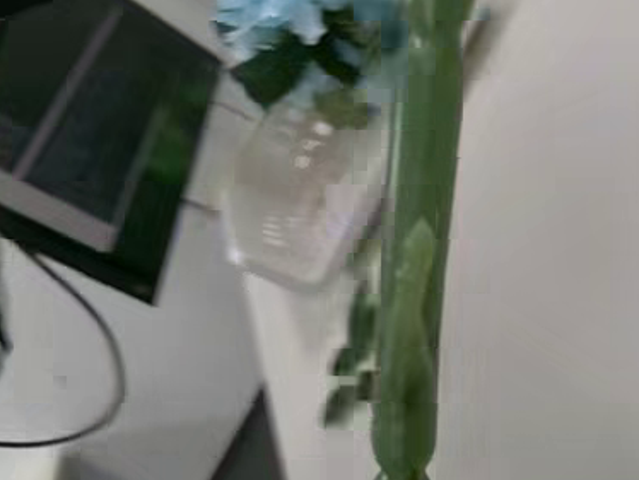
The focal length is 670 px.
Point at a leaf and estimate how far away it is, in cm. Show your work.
Pixel: (267, 79)
Opposite edges: (246, 91), (308, 48)
Size in the image = √((308 − 246)² + (91 − 48)²) = 75 px
Real size ≈ 7.6 cm
Distance from the camera = focal length × real size / size in the image = 670 × 7.6 / 75 = 67.9 cm
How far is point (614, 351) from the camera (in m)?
0.37
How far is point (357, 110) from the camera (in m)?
0.78
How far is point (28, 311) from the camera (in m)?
2.48
